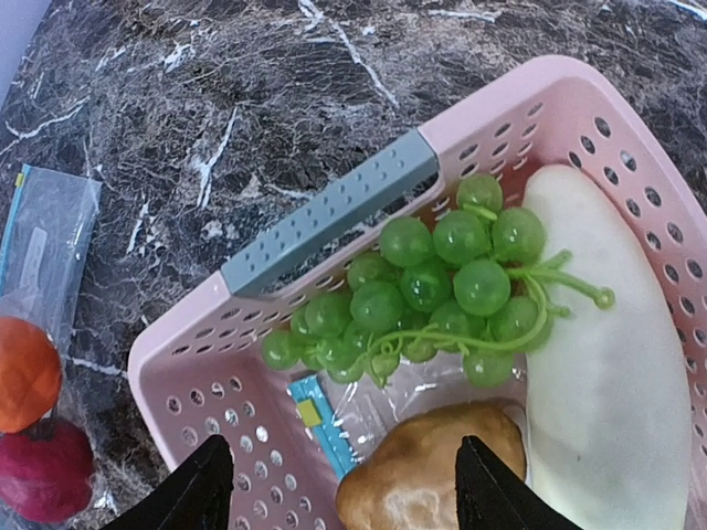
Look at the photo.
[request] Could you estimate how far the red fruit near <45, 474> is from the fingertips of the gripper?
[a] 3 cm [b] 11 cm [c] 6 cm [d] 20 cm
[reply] d
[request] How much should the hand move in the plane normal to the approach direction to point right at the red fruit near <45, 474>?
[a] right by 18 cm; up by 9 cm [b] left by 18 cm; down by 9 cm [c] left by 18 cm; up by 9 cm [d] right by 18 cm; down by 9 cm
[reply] b
